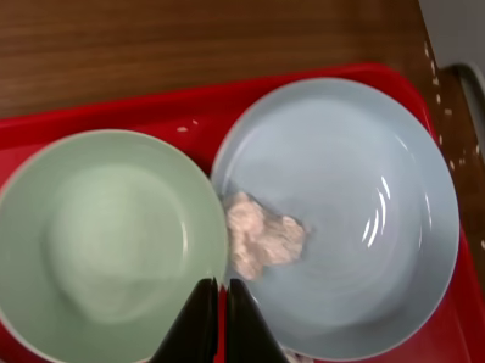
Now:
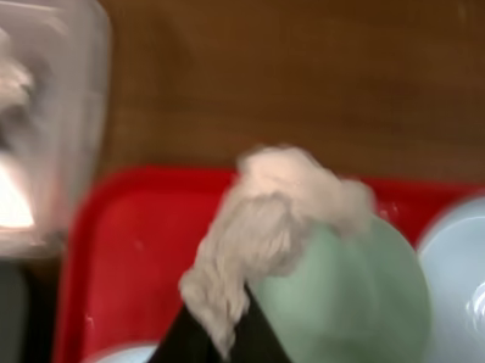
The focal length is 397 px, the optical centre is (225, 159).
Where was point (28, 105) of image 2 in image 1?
out of view
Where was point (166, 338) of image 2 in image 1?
on the gripper
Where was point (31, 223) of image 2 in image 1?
out of view
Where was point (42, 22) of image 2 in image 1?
out of view
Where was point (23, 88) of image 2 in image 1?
out of view
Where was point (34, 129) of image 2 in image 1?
out of view
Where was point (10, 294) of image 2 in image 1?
out of view
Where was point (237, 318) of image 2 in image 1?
on the gripper
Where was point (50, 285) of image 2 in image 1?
out of view
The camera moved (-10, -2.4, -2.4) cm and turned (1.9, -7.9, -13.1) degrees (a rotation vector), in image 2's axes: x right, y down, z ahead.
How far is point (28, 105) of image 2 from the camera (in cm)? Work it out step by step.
Same point in image 1: out of view, so can't triangulate
Estimated depth ≈ 26.1 cm
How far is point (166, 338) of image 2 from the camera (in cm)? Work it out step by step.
Same point in image 1: it moves with the camera, so can't triangulate
Estimated depth ≈ 6.6 cm
